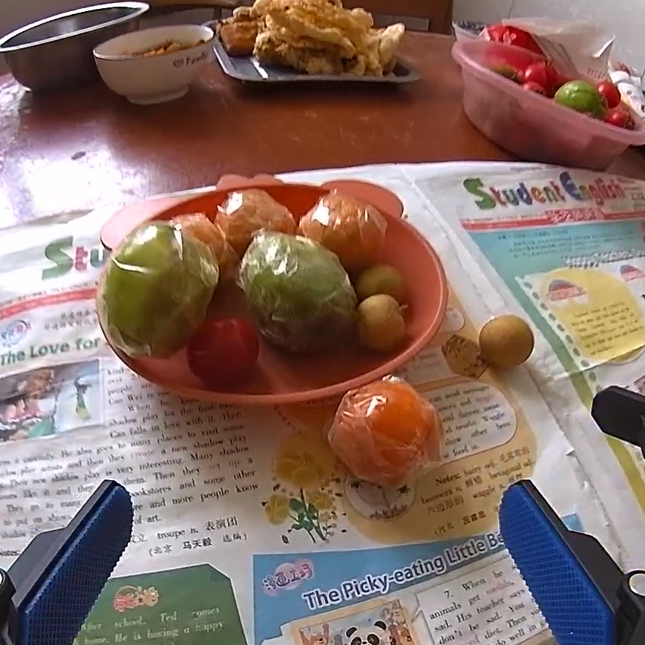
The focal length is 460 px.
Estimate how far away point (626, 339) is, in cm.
23.7
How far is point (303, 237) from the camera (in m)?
0.21
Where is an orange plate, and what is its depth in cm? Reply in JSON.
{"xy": [418, 313], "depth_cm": 20.7}
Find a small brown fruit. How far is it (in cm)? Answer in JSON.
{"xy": [505, 341], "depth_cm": 19.8}
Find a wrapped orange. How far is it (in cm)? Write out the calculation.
Pixel: (385, 433)
Edges: (348, 393), (421, 471)
Size in the image = sqrt((421 - 348)^2 + (471 - 393)^2) = 107 px
True size ≈ 3.7 cm
Distance = focal length * true size / size in the image = 460 * 3.7 / 107 = 15.9 cm
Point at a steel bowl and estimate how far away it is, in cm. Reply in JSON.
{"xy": [70, 42], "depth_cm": 32.3}
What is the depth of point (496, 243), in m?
0.27
